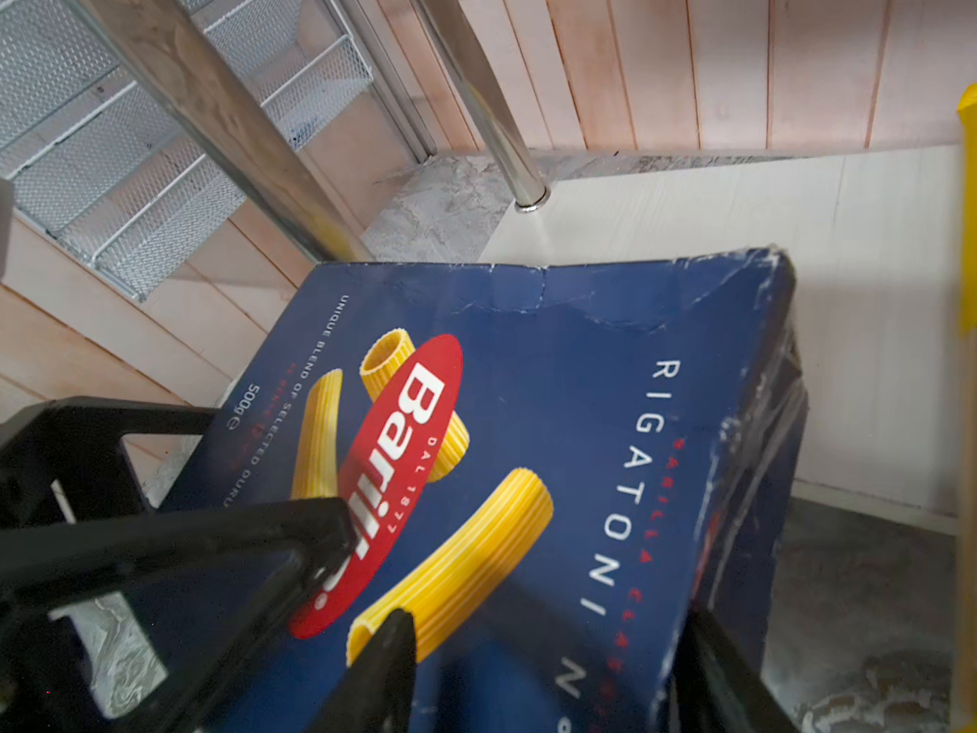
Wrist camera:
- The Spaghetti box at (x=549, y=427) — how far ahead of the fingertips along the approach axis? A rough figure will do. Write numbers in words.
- Three centimetres
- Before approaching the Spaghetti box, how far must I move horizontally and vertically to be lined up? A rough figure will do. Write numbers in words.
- Right by one centimetre, then up by two centimetres
